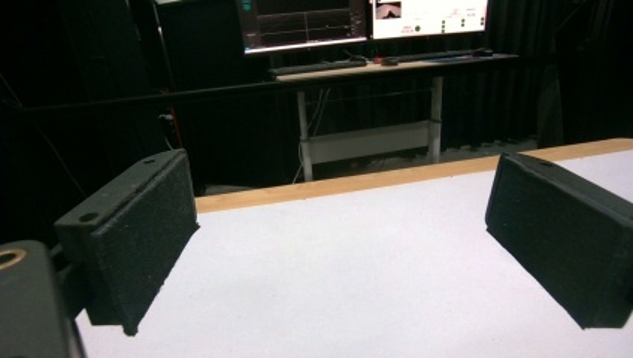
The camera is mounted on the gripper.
Tell me: the point at (462, 151) or the point at (311, 300), which is nearer the camera?
Answer: the point at (311, 300)
Which one's nearer, the point at (312, 139) or the point at (220, 312)?
Answer: the point at (220, 312)
The point at (465, 246) is how far from the camera?
Answer: 29.9 cm
Which one is more in the foreground, the point at (247, 214) or the point at (93, 42)?
Answer: the point at (247, 214)
Kindly provide the distance between the point at (247, 214) and the point at (93, 42).
Answer: 122.4 cm
In the actual world, the point at (220, 312) is how far from the point at (312, 139)?
Answer: 172.7 cm
